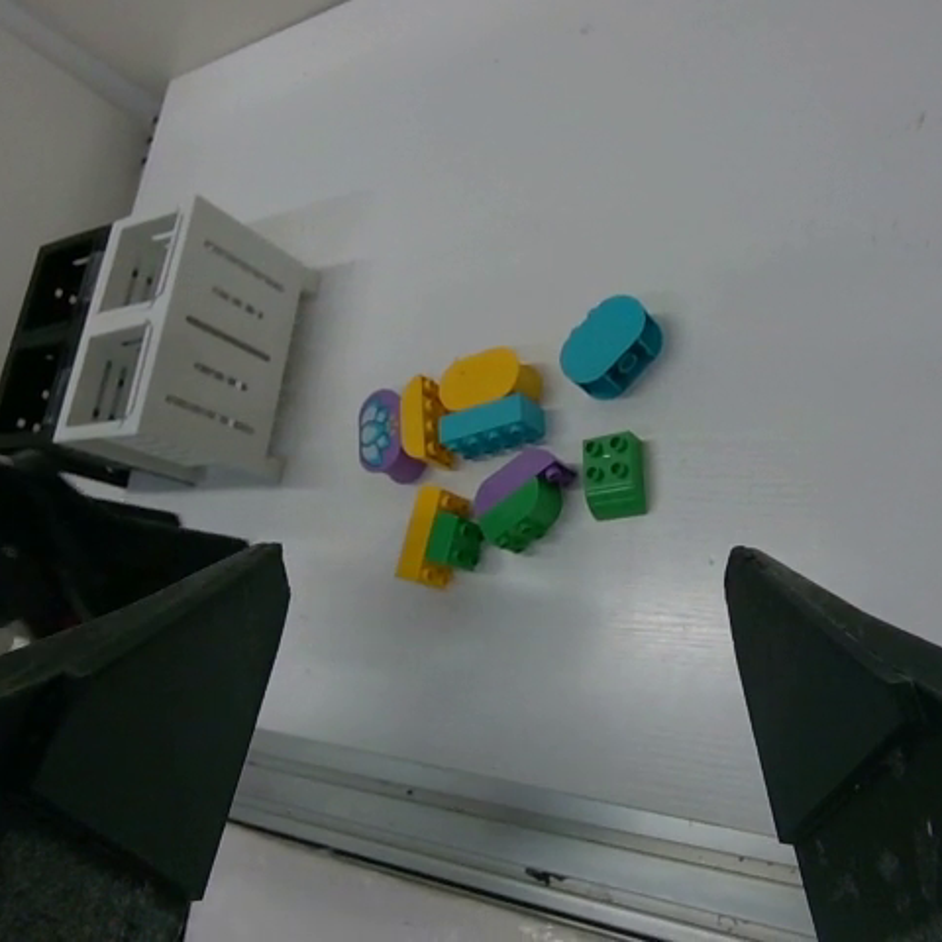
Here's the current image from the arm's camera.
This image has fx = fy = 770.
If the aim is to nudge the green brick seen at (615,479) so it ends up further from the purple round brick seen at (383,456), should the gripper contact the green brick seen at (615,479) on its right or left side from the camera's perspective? Left.
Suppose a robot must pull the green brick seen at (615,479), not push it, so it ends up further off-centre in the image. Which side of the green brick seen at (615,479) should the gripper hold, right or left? Right.
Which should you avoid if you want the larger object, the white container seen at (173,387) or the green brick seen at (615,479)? The green brick.
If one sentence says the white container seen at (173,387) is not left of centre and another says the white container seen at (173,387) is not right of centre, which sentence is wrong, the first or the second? The first.
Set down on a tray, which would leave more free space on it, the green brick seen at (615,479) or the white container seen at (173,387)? The green brick.
